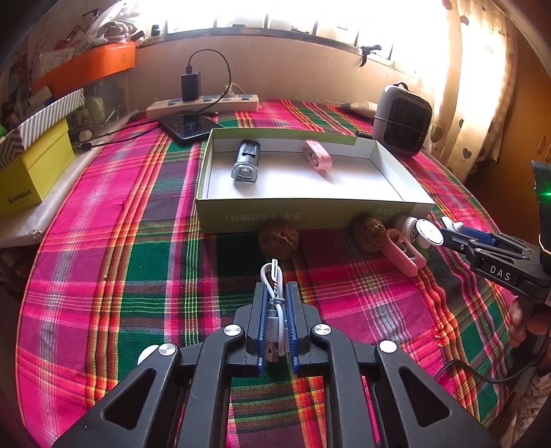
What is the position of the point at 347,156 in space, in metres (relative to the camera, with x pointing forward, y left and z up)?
(0.294, -0.110, 0.118)

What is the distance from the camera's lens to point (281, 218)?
16.8cm

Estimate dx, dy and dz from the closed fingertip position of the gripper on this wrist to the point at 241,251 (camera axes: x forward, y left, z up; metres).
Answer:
(0.035, 0.026, 0.022)

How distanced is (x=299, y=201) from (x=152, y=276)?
126mm

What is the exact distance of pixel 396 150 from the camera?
344 millimetres

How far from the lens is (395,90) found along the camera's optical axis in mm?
268

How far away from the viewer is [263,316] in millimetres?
88

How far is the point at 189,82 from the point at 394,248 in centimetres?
48.0

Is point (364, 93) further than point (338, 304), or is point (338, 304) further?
point (364, 93)

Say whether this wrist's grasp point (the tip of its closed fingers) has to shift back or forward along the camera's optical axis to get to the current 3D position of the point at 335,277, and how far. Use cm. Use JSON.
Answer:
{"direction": "forward", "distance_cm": 2.7}

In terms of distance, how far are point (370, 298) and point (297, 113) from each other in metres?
0.436

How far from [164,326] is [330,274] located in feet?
0.417

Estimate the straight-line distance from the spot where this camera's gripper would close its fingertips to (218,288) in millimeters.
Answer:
41

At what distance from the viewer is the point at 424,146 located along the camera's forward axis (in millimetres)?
456

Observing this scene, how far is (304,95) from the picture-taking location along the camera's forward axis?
0.542m

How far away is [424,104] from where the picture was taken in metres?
0.269

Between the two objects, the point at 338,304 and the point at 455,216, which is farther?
the point at 455,216

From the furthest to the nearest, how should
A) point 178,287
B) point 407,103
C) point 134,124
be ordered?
point 134,124 > point 407,103 > point 178,287

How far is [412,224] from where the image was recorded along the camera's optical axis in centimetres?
17.0

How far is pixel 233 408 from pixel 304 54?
0.714m

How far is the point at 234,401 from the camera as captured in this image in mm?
93

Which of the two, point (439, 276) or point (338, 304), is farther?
point (439, 276)

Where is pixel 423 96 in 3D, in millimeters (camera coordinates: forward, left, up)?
(428, -453, 423)

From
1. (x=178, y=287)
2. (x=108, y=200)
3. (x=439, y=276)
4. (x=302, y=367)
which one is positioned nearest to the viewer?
(x=302, y=367)

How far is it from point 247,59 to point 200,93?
0.606ft

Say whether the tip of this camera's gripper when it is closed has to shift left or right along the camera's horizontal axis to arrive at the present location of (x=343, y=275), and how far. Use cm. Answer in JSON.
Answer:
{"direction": "right", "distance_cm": 5.4}

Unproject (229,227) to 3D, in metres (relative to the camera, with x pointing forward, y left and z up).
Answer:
(0.167, 0.037, 0.006)
